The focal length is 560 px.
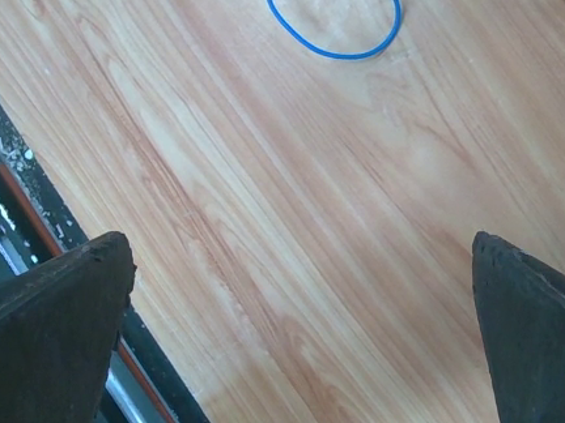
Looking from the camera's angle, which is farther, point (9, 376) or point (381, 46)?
point (381, 46)

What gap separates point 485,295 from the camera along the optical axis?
0.132 m

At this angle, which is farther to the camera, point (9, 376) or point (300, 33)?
point (300, 33)

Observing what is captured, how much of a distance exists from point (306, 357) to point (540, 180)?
13.3 cm

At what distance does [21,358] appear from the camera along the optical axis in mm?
100

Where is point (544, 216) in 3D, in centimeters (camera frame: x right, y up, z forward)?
(10.0, -0.2, 20.7)

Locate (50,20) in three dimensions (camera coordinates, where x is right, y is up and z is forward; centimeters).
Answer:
(-11.6, 9.6, 28.3)

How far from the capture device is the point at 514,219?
0.697ft

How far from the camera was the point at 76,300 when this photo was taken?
4.72 inches

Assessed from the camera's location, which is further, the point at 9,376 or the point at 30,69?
the point at 30,69

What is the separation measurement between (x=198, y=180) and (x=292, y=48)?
7.8cm

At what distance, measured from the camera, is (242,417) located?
29.3 centimetres

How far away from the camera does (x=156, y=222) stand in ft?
0.937

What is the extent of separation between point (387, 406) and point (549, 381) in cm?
17.3

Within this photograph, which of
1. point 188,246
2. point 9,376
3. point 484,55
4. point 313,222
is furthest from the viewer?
point 188,246

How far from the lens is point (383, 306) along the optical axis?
0.804 feet

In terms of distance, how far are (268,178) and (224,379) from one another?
110 millimetres

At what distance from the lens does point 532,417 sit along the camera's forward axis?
10.2 cm

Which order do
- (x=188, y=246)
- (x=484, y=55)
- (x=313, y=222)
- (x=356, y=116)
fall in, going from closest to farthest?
(x=484, y=55)
(x=356, y=116)
(x=313, y=222)
(x=188, y=246)

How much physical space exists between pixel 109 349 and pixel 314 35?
0.149m

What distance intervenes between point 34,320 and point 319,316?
0.559 ft

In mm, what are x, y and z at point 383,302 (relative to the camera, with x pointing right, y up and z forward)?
(45, -39, 245)

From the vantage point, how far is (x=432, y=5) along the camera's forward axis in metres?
0.206
